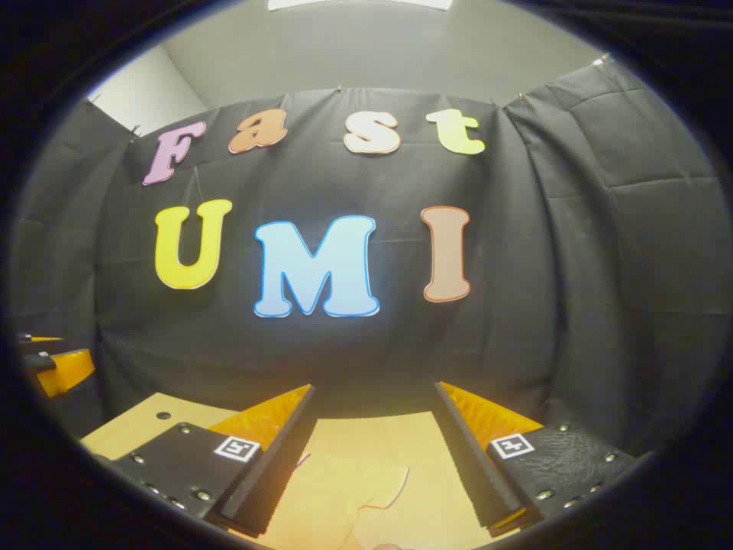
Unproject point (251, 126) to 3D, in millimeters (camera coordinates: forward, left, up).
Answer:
(755, 481, 699)

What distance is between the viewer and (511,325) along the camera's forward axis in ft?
2.071

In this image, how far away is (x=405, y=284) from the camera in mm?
671

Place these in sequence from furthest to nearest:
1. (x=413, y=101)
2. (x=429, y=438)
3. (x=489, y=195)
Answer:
(x=413, y=101), (x=489, y=195), (x=429, y=438)

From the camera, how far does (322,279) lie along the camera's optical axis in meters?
0.649

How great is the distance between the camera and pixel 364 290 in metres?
0.654

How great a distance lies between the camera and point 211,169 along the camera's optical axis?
697mm

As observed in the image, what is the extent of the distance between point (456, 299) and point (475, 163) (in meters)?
0.584

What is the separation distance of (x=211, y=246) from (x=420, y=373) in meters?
0.775

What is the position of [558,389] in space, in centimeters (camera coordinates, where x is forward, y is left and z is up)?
(48.4, -57.2, -38.7)

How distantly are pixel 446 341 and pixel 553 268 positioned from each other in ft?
1.379

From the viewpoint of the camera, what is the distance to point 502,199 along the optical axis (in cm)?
70.1

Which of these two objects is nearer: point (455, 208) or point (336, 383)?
point (336, 383)

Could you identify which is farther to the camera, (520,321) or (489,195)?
(489,195)

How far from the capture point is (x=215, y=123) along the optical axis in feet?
2.327

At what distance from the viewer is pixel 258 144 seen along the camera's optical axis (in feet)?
2.422

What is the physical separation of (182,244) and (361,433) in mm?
863

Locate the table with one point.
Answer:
(137, 428)
